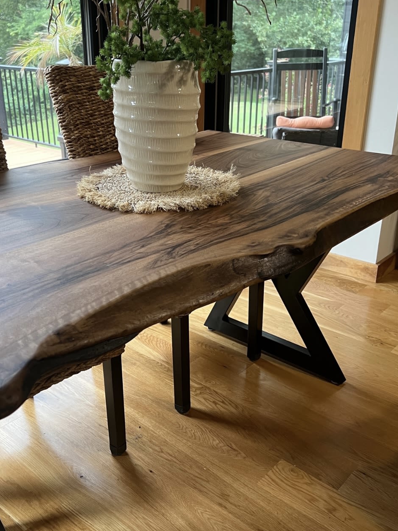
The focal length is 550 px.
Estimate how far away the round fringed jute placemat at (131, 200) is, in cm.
133.1
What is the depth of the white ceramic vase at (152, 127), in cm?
125.5
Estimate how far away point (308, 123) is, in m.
2.764
